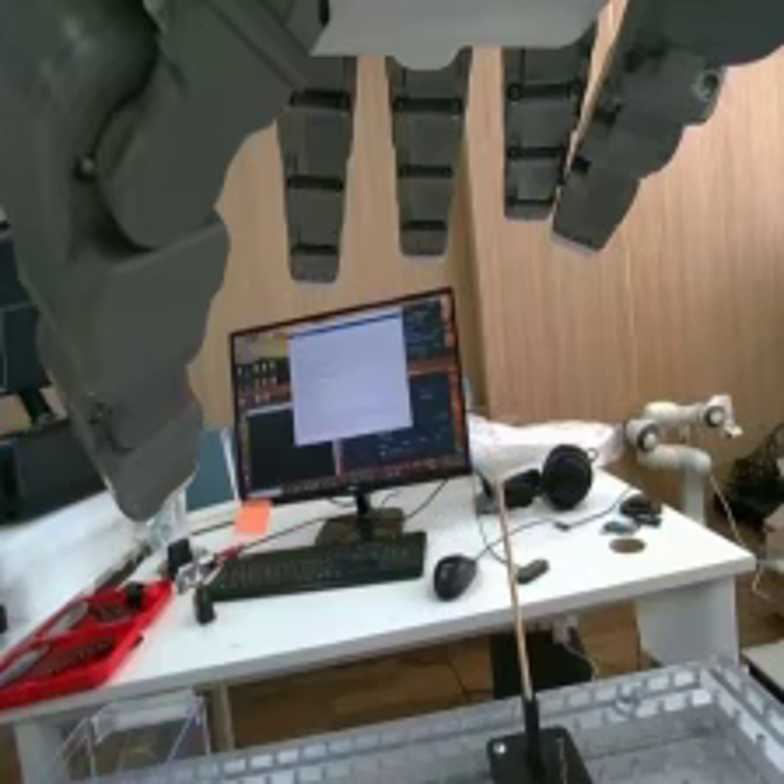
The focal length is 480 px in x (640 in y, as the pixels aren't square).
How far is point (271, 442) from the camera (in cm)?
110.8
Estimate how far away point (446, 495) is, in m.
1.239
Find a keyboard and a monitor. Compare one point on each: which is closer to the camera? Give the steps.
Keyboard: pixel (323, 568), depth ≈ 92.1 cm
Monitor: pixel (362, 400), depth ≈ 108.5 cm
Comparison: 92.1 < 108.5
Answer: keyboard
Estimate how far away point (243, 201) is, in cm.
262.2
